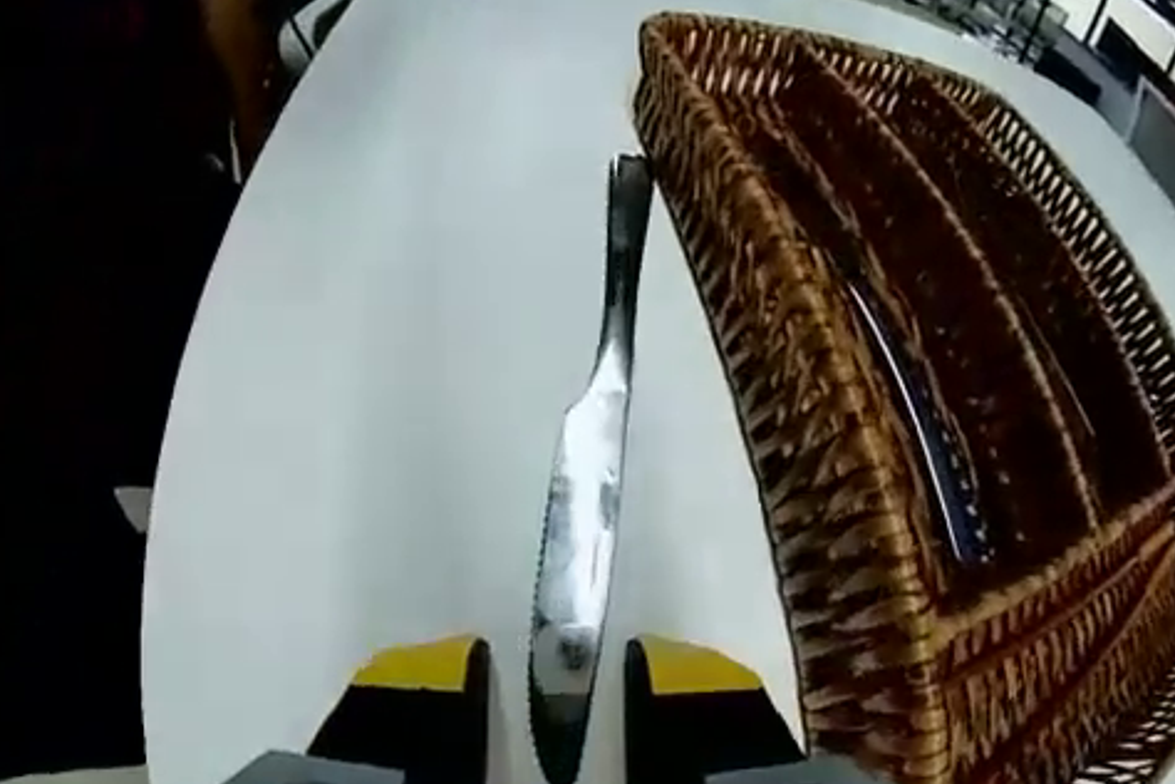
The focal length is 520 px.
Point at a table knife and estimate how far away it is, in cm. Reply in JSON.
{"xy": [583, 477], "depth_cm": 14.5}
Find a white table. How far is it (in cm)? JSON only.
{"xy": [373, 326], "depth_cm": 17.1}
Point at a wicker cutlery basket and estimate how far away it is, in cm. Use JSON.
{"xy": [784, 360], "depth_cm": 12.1}
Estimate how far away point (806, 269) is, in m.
0.111
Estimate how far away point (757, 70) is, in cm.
21.1
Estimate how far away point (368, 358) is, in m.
0.165
